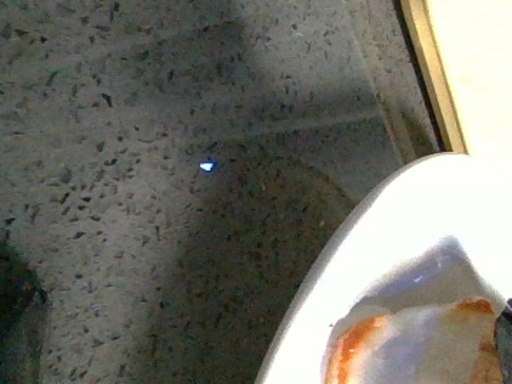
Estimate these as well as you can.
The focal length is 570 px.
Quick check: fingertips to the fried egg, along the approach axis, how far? 2.9 cm.
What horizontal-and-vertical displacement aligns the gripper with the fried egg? Right by 4.0 cm, down by 4.4 cm.
